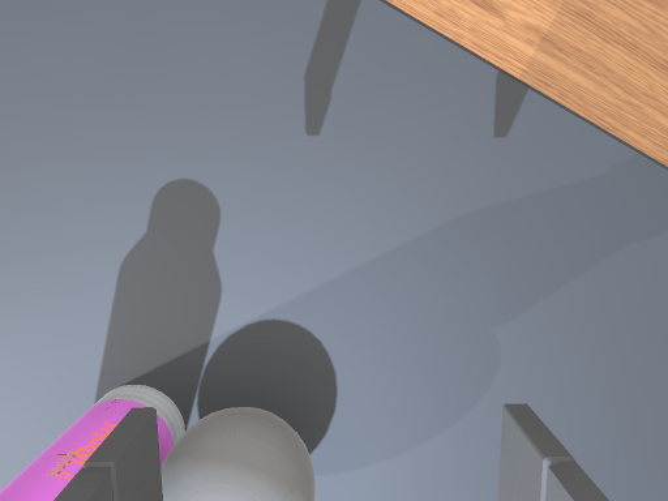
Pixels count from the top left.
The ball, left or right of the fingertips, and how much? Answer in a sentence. I need to move sideways to line up with the ball, and the move is 3.4 cm to the left.
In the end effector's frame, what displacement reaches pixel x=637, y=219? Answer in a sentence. In the end effector's own frame, reaching pixel x=637, y=219 takes a move of 13.8 cm to the right, 4.1 cm up and 11.4 cm forward.
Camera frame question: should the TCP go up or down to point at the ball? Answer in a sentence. For the fingers to point right at the ball, the wrist-cam view says move down.
